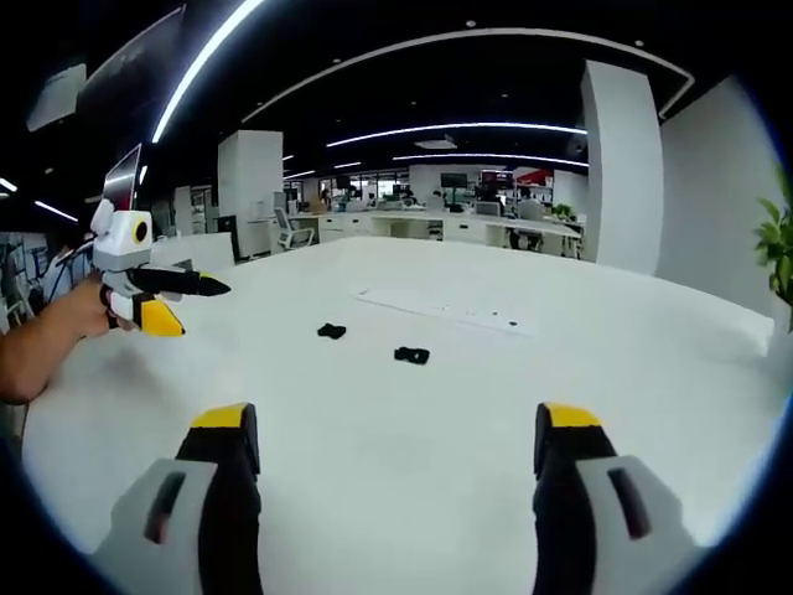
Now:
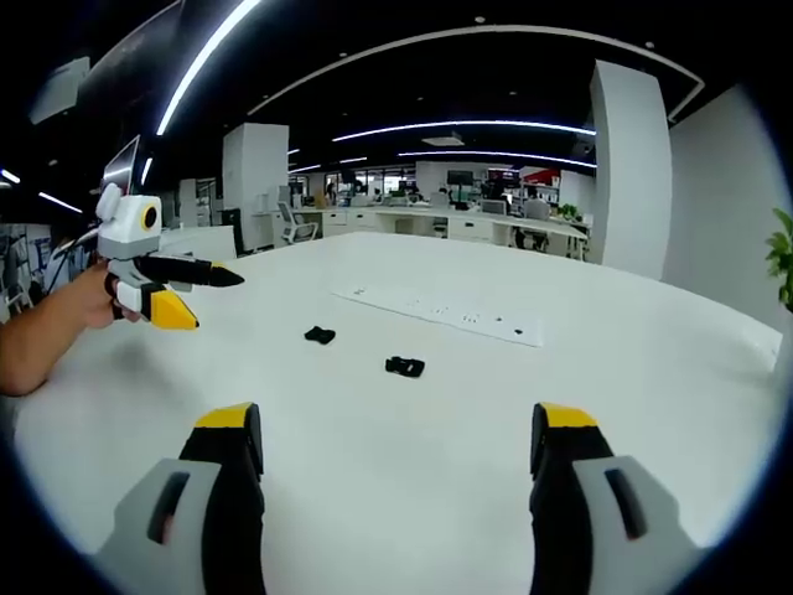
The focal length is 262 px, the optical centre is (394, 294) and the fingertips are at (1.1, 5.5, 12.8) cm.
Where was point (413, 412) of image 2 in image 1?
[417, 402]
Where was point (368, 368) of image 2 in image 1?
[378, 359]
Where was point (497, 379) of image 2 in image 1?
[497, 366]
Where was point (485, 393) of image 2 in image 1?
[486, 378]
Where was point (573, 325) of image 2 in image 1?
[566, 318]
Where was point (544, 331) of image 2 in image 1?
[539, 323]
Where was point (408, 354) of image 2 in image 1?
[414, 345]
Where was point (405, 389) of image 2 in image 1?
[411, 379]
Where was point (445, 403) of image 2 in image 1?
[450, 387]
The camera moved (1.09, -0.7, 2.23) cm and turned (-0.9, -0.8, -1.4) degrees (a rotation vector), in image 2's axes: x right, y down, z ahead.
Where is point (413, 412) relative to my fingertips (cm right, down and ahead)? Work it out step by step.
Same point in image 1: (417, 402)
Lens distortion: too large to triangulate
Depth by eye ≈ 17.1 cm
Right of the camera ≈ 1.3 cm
Down from the camera ≈ 8.3 cm
From the fingertips = (right, down, depth) - fingertips = (1.3, 8.3, 17.1) - (1.1, 5.5, 12.8) = (0.2, 2.8, 4.3) cm
Between the fingers? no
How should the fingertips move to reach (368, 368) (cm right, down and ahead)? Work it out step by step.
Same point in image 1: (378, 359)
Lens distortion: small
Corrected for the turn = (378, 359) rotated by (0.9, 0.8, 1.4) degrees = (380, 354)
Parallax in y = 354 - 368 = -14 px
Pixels from centre = 354 - 294 = 60 px
Depth = (focal length * move down - pixels from centre * move ahead) / parallax = (262 * (-0.7) - 60 * 2.23) / (-14) = (-183.4 - 133.8) / (-14) = -317.2 / (-14) = 22.7 cm
Right of the camera ≈ -2.3 cm
Down from the camera ≈ 6.7 cm
From the fingertips = (right, down, depth) - fingertips = (-2.3, 6.7, 22.7) - (1.1, 5.5, 12.8) = (-3.4, 1.2, 9.9) cm
Between the fingers? no
